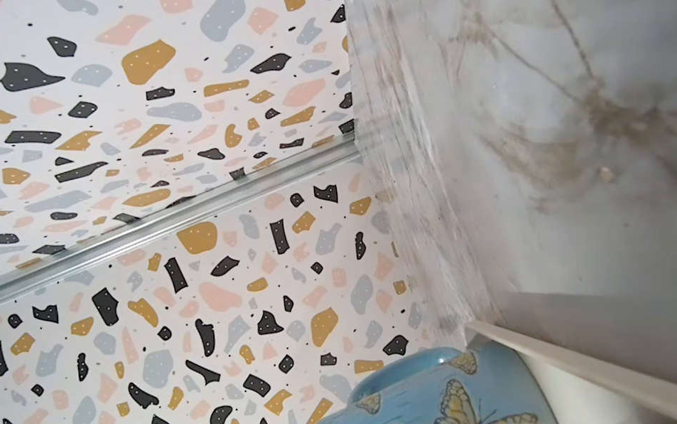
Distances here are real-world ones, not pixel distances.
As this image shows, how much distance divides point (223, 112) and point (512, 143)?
48.2cm

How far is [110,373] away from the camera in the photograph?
2.701 ft

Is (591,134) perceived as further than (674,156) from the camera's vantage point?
Yes

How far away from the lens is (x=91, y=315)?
835mm

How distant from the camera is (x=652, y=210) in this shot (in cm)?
9.6

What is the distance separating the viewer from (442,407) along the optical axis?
224mm

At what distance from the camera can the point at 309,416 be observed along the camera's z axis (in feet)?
2.591

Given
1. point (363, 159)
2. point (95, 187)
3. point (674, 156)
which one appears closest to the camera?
point (674, 156)

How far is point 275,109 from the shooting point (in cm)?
63.6

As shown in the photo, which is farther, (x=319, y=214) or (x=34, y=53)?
(x=319, y=214)

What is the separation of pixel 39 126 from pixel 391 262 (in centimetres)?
51.0

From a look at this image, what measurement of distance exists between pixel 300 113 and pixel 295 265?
25.5cm

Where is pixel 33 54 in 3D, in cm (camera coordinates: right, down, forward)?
(-23.4, -11.1, 41.1)

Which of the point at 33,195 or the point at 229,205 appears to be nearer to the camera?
the point at 33,195

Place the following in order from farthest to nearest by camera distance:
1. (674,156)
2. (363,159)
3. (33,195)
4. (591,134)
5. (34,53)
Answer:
(363,159), (33,195), (34,53), (591,134), (674,156)

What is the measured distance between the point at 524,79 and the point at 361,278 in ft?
2.254

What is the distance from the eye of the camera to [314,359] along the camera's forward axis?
0.800 meters

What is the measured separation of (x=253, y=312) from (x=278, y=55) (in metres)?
0.434

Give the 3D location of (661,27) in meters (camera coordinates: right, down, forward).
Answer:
(0.056, -0.030, 0.081)

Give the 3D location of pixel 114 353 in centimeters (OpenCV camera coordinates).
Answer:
(-37.2, 22.7, 82.6)

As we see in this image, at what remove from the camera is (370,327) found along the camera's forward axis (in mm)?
798

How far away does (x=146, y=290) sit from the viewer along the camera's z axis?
0.834 metres

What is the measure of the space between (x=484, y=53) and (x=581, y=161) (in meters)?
0.056
